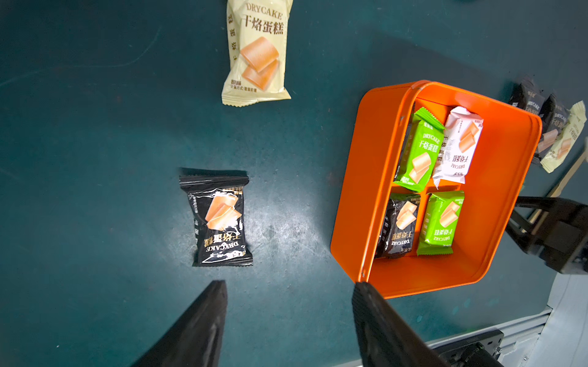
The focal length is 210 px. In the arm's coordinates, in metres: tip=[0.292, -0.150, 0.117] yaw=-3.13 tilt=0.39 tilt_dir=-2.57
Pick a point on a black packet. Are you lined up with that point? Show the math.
Black packet: pixel (221, 245)
Spot straight below the gripper: (253, 206)
Offset right in the image ≈ -0.031 m
Offset up in the image ≈ -0.024 m
Image right, in the arm's axes = (cos(yaw), sin(yaw)) = (cos(-3.13), sin(-3.13)) = (-1.000, -0.012)
Image up, in the arm's axes = (-sin(yaw), cos(yaw)) = (0.012, -1.000)
Move = offset right * image right + offset up * image up = -0.031 * (-1.000, -0.012) + (-0.024) * (0.012, -1.000) = (0.031, 0.024) m
New position = tip + move = (0.292, -0.150) + (0.031, 0.024) = (0.323, -0.126) m
Length of the move = sqrt(0.031^2 + 0.024^2) = 0.039 m
Lined up (within 0.02 m)? 0.039 >= 0.02, so no
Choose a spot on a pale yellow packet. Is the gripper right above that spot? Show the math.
Pale yellow packet: pixel (256, 20)
Spot straight below the gripper: (253, 206)
Offset right in the image ≈ 0.005 m
Offset up in the image ≈ 0.135 m
Image right, in the arm's axes = (cos(yaw), sin(yaw)) = (cos(-3.13), sin(-3.13)) = (-1.000, -0.012)
Image up, in the arm's axes = (-sin(yaw), cos(yaw)) = (0.012, -1.000)
Move = offset right * image right + offset up * image up = 0.005 * (-1.000, -0.012) + 0.135 * (0.012, -1.000) = (-0.003, -0.135) m
New position = tip + move = (0.292, -0.150) + (-0.003, -0.135) = (0.289, -0.285) m
Length of the move = sqrt((-0.003)^2 + (-0.135)^2) = 0.135 m
Lined up (within 0.02 m)? 0.135 >= 0.02, so no
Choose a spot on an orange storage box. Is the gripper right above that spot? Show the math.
Orange storage box: pixel (413, 274)
Spot straight below the gripper: (253, 206)
Offset right in the image ≈ 0.173 m
Offset up in the image ≈ -0.087 m
Image right, in the arm's axes = (cos(yaw), sin(yaw)) = (cos(-3.13), sin(-3.13)) = (-1.000, -0.012)
Image up, in the arm's axes = (-sin(yaw), cos(yaw)) = (0.012, -1.000)
Move = offset right * image right + offset up * image up = 0.173 * (-1.000, -0.012) + (-0.087) * (0.012, -1.000) = (-0.174, 0.085) m
New position = tip + move = (0.292, -0.150) + (-0.174, 0.085) = (0.118, -0.065) m
Length of the move = sqrt((-0.174)^2 + 0.085^2) = 0.194 m
Lined up (within 0.02 m)? 0.194 >= 0.02, so no
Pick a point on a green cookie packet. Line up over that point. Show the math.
Green cookie packet: pixel (444, 207)
Spot straight below the gripper: (253, 206)
Offset right in the image ≈ 0.225 m
Offset up in the image ≈ -0.023 m
Image right, in the arm's axes = (cos(yaw), sin(yaw)) = (cos(-3.13), sin(-3.13)) = (-1.000, -0.012)
Image up, in the arm's axes = (-sin(yaw), cos(yaw)) = (0.012, -1.000)
Move = offset right * image right + offset up * image up = 0.225 * (-1.000, -0.012) + (-0.023) * (0.012, -1.000) = (-0.225, 0.020) m
New position = tip + move = (0.292, -0.150) + (-0.225, 0.020) = (0.067, -0.130) m
Length of the move = sqrt((-0.225)^2 + 0.020^2) = 0.226 m
Lined up before the move (within 0.02 m)? 0.226 >= 0.02, so no
